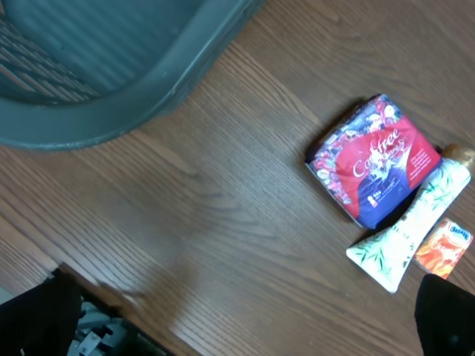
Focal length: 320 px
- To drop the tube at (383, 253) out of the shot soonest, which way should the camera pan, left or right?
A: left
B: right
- A: left
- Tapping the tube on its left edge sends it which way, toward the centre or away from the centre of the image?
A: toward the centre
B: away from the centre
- B: away from the centre
